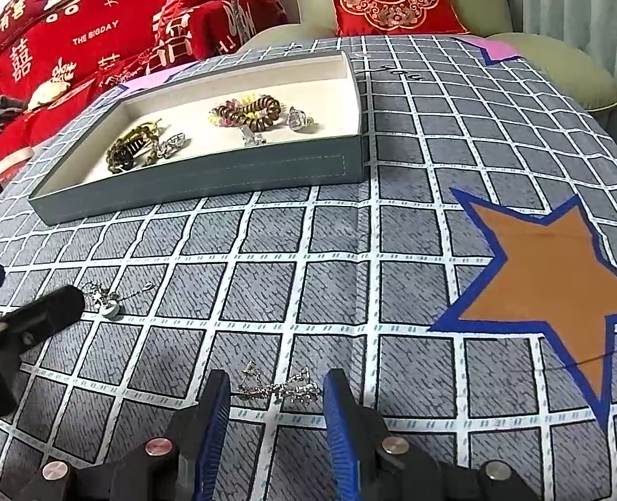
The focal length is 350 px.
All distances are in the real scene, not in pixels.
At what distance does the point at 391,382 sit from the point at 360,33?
3.452ft

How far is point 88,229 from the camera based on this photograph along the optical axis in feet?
0.796

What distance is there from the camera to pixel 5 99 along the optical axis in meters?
1.284

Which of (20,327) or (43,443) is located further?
(43,443)

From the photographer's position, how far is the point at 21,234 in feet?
0.886

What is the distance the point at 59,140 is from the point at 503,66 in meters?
0.669

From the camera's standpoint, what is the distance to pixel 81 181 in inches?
12.03

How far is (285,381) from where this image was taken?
14.1cm

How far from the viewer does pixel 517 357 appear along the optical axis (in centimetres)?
13.1

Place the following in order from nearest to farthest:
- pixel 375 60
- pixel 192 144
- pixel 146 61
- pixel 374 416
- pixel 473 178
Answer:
1. pixel 374 416
2. pixel 473 178
3. pixel 192 144
4. pixel 375 60
5. pixel 146 61

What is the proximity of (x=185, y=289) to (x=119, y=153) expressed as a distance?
0.617 ft

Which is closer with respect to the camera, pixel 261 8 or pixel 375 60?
pixel 375 60

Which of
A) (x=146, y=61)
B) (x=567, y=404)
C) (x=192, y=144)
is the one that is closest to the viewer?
(x=567, y=404)

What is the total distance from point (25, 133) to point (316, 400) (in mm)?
1688

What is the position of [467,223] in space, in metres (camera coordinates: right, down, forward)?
(0.091, -0.017, 0.188)

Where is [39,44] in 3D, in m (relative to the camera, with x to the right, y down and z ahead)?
(-1.459, -1.260, 1.299)

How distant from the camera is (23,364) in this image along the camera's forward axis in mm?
163

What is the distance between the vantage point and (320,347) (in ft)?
0.491

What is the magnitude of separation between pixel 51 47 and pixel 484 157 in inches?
84.88

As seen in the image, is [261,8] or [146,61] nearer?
[146,61]

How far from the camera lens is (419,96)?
312 mm

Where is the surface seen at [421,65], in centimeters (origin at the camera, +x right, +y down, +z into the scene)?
(14.3, -23.1, 37.8)

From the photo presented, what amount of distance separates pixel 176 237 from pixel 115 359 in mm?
89
